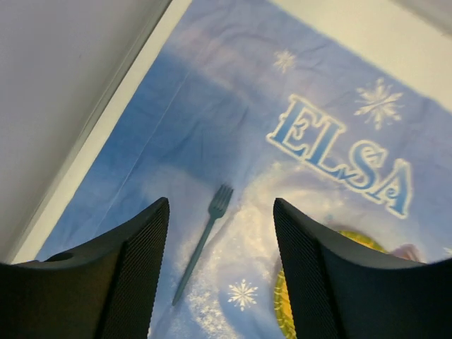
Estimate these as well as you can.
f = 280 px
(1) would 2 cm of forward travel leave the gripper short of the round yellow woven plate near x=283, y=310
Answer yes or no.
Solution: No.
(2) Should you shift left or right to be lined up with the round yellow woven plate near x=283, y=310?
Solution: right
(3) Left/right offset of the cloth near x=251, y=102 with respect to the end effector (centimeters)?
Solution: 4.1 to the right
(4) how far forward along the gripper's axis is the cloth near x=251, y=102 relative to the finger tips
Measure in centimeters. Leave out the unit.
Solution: 23.9
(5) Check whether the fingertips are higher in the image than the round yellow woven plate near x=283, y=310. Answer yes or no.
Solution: Yes.
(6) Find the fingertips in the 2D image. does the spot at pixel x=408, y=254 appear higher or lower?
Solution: Lower.
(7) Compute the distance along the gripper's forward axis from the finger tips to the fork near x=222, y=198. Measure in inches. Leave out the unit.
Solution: 5.2
